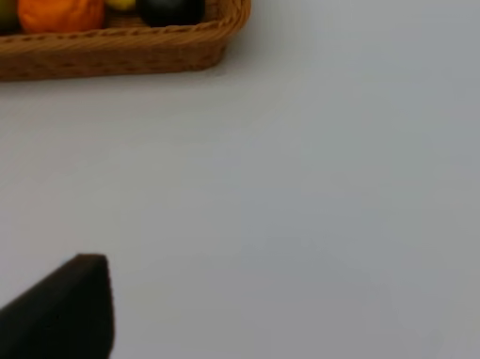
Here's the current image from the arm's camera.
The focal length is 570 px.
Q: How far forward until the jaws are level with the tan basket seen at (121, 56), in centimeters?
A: Roughly 38.8 cm.
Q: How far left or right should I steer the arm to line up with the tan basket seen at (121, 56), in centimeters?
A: Roughly 15.9 cm left.
